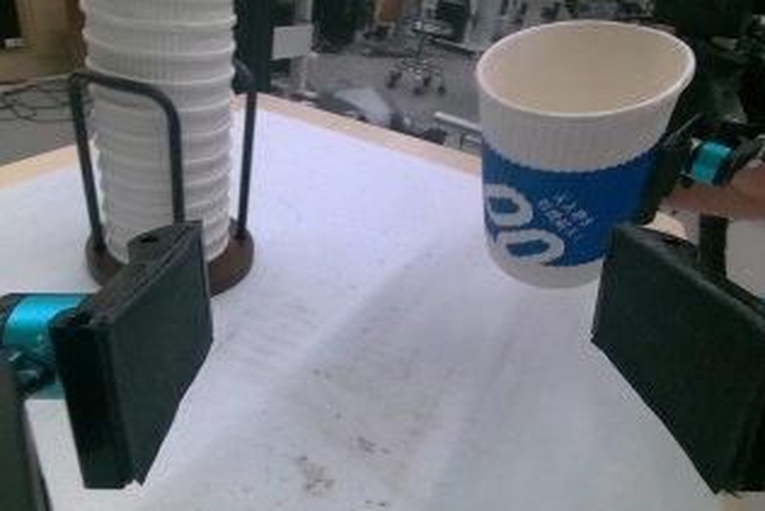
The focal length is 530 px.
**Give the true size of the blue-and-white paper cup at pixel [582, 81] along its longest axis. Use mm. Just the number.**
105

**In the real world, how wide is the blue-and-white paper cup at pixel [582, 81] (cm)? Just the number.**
6.6

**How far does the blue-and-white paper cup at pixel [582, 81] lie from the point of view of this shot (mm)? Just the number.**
212

